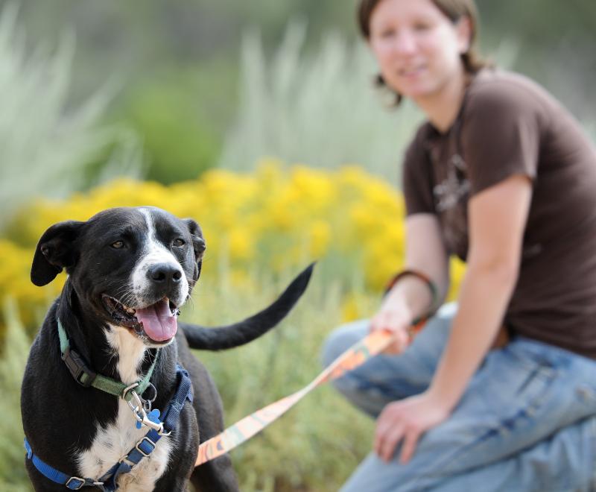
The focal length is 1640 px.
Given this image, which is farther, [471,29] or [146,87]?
[146,87]

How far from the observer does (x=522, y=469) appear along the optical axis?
497 centimetres

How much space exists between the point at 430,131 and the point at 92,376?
3.15m

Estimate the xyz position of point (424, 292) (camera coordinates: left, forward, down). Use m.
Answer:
(-0.43, 5.61, 0.16)

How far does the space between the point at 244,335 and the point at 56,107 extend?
20.7 ft

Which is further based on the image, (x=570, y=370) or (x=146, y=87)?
(x=146, y=87)

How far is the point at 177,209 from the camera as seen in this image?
745 centimetres

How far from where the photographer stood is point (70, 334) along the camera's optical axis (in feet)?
8.88

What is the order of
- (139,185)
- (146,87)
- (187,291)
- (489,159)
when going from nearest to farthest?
(187,291)
(489,159)
(139,185)
(146,87)

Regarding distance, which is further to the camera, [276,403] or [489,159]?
[489,159]

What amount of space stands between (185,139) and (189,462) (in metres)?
14.0

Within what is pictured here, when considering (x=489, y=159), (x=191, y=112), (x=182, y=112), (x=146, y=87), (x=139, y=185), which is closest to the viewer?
(x=489, y=159)

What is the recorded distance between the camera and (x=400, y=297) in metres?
5.44

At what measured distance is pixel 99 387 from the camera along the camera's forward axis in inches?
106

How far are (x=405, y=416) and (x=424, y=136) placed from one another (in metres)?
1.10

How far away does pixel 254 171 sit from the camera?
1152cm

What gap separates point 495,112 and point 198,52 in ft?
104

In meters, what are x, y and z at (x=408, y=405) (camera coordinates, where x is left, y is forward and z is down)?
(-0.34, 5.09, 0.49)

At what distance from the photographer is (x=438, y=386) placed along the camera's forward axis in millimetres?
4988

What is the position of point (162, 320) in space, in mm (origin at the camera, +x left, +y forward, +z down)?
(212, 2562, 116)

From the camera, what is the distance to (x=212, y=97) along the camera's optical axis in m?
33.1

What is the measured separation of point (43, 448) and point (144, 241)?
37 centimetres

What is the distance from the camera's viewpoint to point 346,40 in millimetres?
31625
